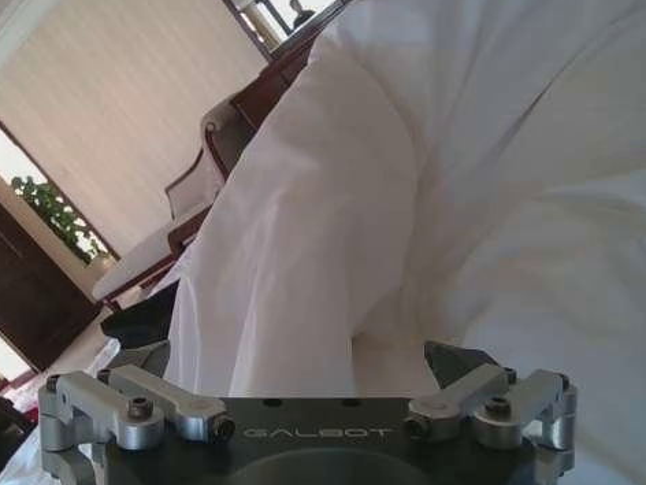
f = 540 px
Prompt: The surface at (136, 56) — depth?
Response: 12.9 feet

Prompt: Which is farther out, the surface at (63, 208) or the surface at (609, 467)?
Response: the surface at (63, 208)

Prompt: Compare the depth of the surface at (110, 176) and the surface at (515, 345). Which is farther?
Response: the surface at (110, 176)

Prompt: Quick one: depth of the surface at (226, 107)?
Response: 11.3 feet

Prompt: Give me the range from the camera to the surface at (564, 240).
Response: 1.1 feet

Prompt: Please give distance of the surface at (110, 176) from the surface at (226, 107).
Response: 5.4 feet

